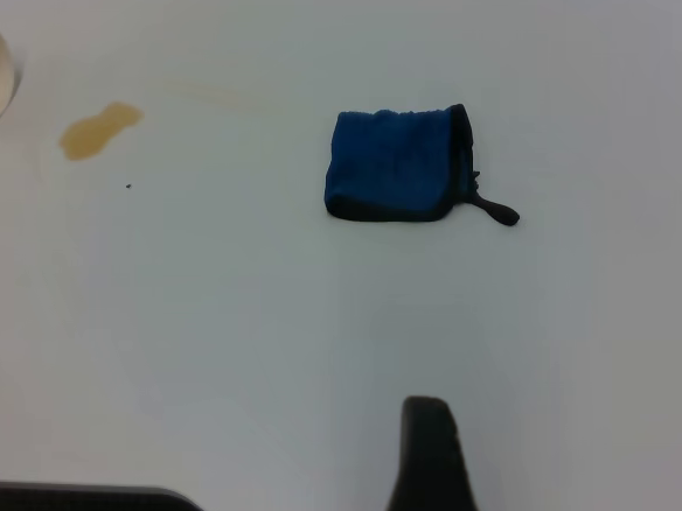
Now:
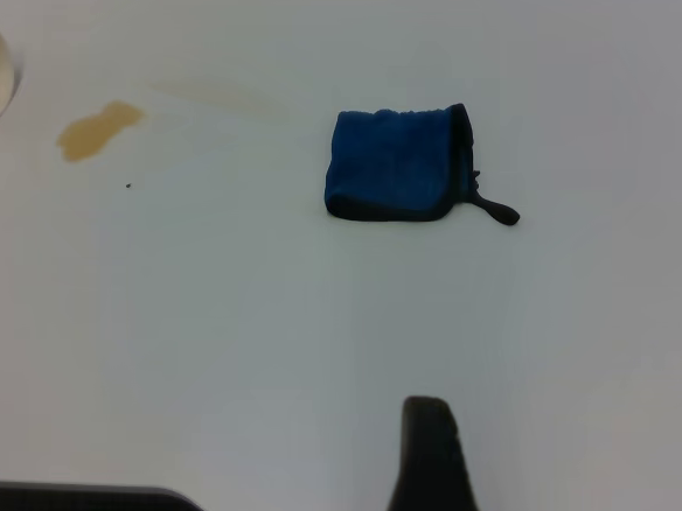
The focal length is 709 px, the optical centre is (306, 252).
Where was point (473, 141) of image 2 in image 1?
[473, 142]
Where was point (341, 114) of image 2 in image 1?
[341, 115]
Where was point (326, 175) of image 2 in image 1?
[326, 176]
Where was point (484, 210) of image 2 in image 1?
[483, 210]
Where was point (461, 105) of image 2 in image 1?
[461, 106]
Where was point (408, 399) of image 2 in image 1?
[407, 399]
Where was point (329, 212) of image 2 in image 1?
[329, 212]
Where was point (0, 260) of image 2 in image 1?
[0, 260]
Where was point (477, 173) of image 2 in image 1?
[476, 173]
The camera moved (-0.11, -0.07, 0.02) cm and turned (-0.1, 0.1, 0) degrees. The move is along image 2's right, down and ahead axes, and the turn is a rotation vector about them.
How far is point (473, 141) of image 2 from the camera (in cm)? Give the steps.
Same point in image 1: (473, 142)
Lens distortion: small
Corrected for the turn = (473, 142) rotated by (0.1, -0.1, 0) degrees = (472, 141)
Shift in x = 472 − 473 = -1 px, too small to triangulate
Depth ≈ 60.0 cm
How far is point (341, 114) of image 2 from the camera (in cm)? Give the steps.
Same point in image 1: (341, 115)
Lens distortion: small
Corrected for the turn = (341, 115) rotated by (0.1, -0.1, 0) degrees = (340, 114)
Shift in x = 340 − 341 = -1 px, too small to triangulate
Depth ≈ 61.6 cm
